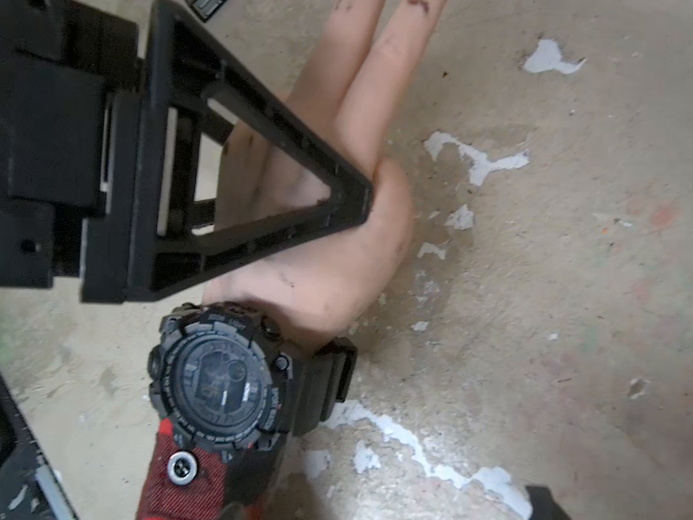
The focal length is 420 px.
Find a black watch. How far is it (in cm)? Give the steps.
Location: (239, 390)
Edges: (150, 356), (330, 415)
Span in pixels = √((330 - 150)² + (415 - 356)²) = 189 px
True span ≈ 7.1 cm
Distance = focal length · true span / span in pixels = 420 · 7.1 / 189 = 15.8 cm
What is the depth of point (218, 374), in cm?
14.9
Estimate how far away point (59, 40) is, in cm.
8.6
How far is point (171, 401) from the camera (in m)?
0.151
